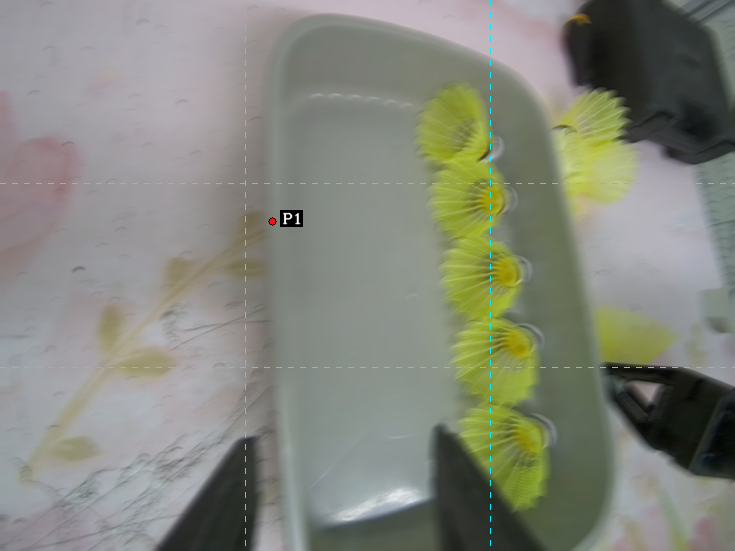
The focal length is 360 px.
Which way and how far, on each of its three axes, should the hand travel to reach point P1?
Left 40mm / up 17mm / forward 116mm.

